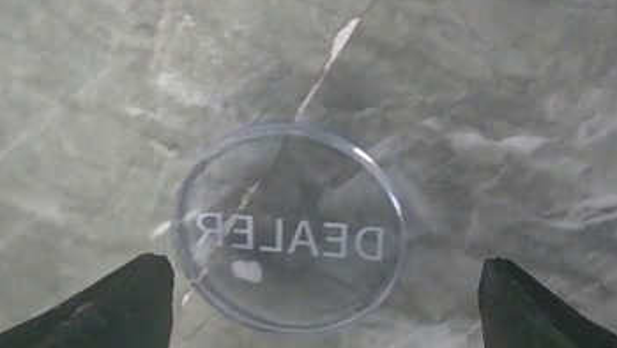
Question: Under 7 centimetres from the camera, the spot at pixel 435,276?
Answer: Nope

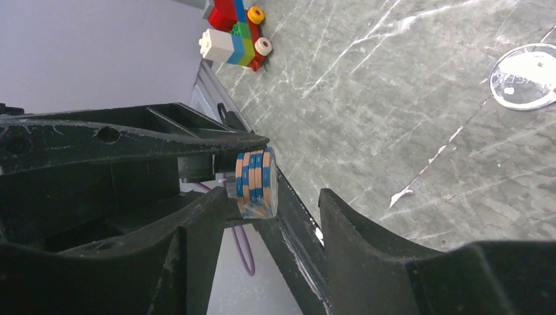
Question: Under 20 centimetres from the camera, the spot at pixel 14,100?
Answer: Nope

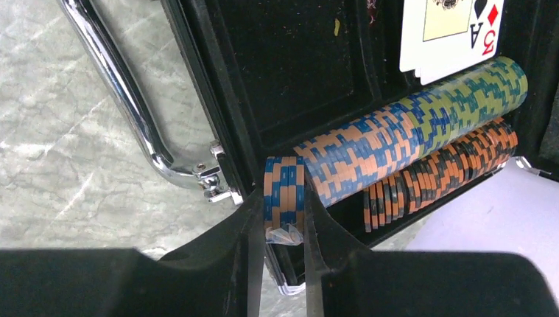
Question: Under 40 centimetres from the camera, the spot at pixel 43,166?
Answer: Yep

